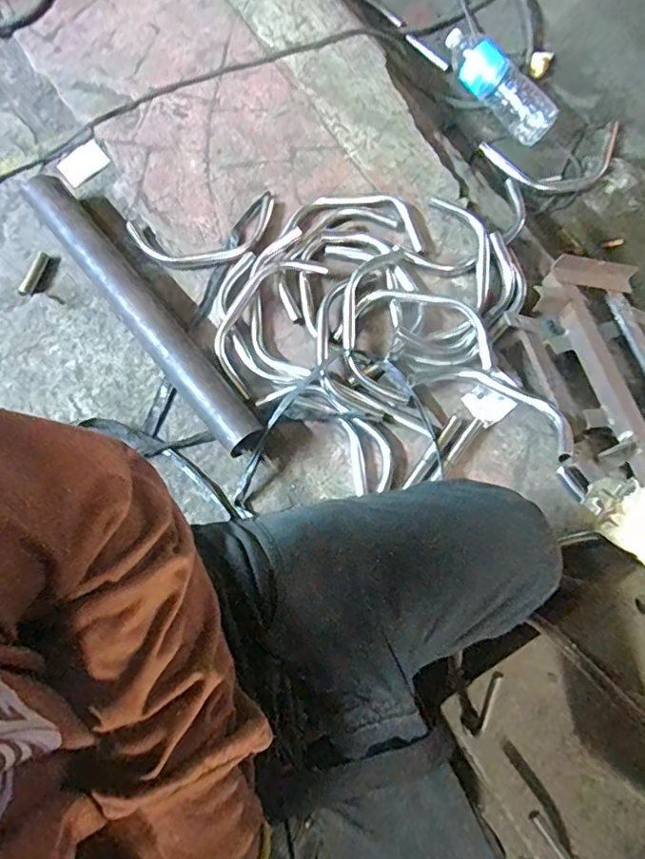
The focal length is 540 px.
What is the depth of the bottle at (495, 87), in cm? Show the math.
Edges: (448, 34), (547, 134)
Physical size ~ 26.6 cm
Apparent size = sqrt((547 - 448)**2 + (134 - 34)**2) = 141 px
Depth = focal length * physical size / apparent size = 540 * 26.6 / 141 = 101.9 cm
